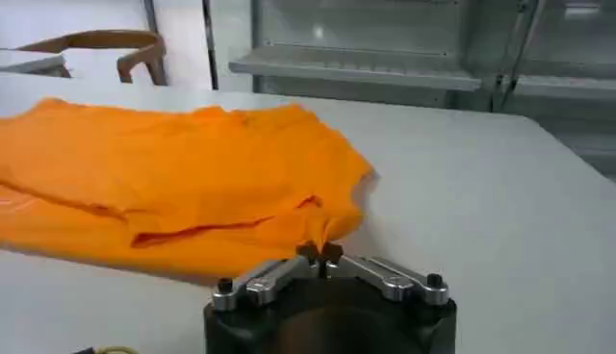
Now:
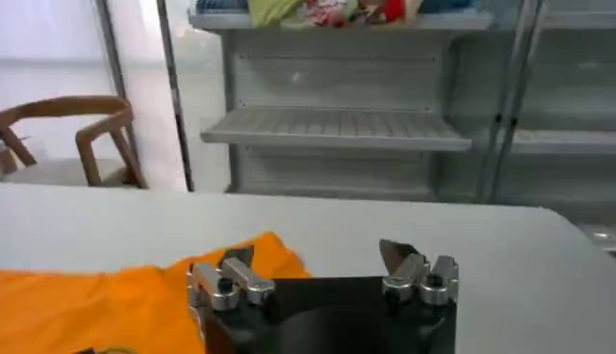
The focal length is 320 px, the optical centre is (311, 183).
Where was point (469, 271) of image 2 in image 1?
[440, 142]
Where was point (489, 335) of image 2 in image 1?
[443, 170]
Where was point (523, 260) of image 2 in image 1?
[486, 140]
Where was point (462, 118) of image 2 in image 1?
[476, 61]
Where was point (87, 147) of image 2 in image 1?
[126, 74]
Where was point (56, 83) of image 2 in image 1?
[93, 17]
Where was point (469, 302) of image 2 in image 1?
[434, 155]
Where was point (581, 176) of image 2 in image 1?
[591, 129]
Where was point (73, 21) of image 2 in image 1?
out of view
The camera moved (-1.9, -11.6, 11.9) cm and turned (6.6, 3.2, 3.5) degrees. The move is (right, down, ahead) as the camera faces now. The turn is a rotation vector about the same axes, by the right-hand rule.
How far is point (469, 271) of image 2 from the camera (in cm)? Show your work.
In image 1: (440, 142)
Lens distortion: small
Corrected for the turn = (440, 142) rotated by (-6.6, -3.2, -3.5) degrees = (417, 173)
Disparity in y = 173 - 271 = -98 px
Pixels from centre = 173 - 183 = -10 px
Depth = (focal length · move down - pixels from centre · move ahead) / disparity = (320 · (-11.6) - (-10) · 11.9) / (-98) = (-3712 - (-119)) / (-98) = -3593 / (-98) = 36.7 cm
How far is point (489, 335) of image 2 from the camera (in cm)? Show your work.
In image 1: (443, 170)
Lens distortion: small
Corrected for the turn = (443, 170) rotated by (-6.6, -3.2, -3.5) degrees = (423, 199)
Disparity in y = 199 - 335 = -136 px
Pixels from centre = 199 - 183 = 16 px
Depth = (focal length · move down - pixels from centre · move ahead) / disparity = (320 · (-11.6) - 16 · 11.9) / (-136) = (-3712 - 190.4) / (-136) = -3902.4 / (-136) = 28.7 cm
